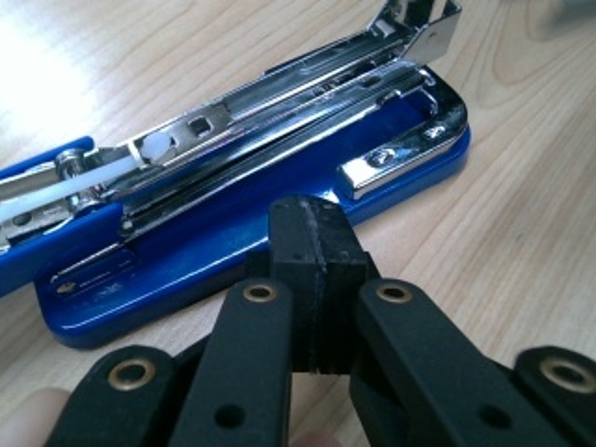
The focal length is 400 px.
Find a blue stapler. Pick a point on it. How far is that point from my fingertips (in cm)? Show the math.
Where the fingertips would meet: pixel (297, 246), depth ≈ 11.2 cm
Blue stapler: pixel (125, 224), depth ≈ 10.0 cm
Ahead = object depth − fingertip depth = 10.0 − 11.2 = -1.2 cm
Right of the fingertips ≈ -4.4 cm
Down from the fingertips ≈ -0.6 cm
Total distance = √(ahead² + right² + down²) = √((-1.2)² + (-4.4)² + (-0.6)²) = 4.6 cm
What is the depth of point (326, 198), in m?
0.111
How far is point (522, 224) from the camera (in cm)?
11.3
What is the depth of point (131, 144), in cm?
9.7
